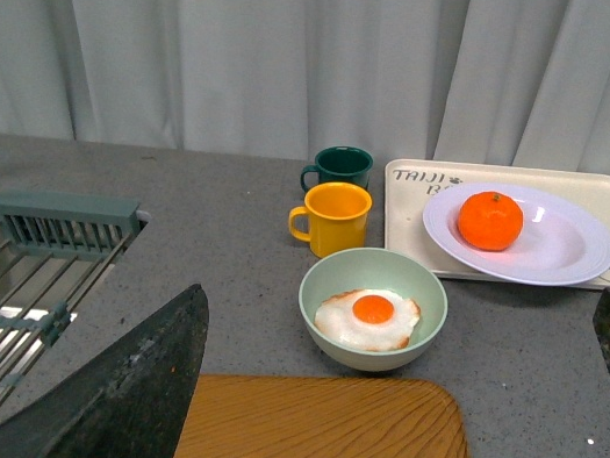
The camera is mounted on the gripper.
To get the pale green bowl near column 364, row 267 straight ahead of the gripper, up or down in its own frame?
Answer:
Down.
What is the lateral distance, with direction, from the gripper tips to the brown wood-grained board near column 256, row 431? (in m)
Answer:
Left by 0.09 metres.
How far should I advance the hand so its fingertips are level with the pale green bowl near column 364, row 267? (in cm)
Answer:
31 centimetres.
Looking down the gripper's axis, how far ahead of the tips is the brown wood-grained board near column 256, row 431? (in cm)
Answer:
14 centimetres.
